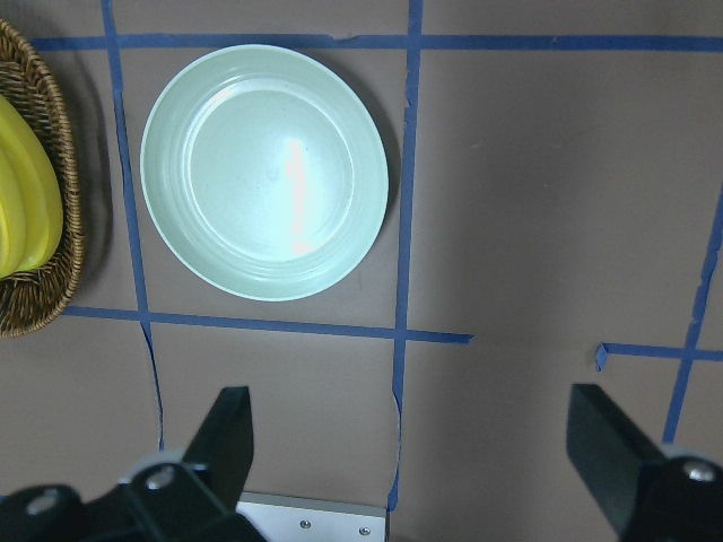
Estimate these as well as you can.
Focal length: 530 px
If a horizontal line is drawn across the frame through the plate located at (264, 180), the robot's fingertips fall below it.
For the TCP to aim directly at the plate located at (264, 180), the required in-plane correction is 10.2 cm left and 5.4 cm up.
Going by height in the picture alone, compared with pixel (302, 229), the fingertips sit lower.
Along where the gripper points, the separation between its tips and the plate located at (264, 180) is 28.0 cm.
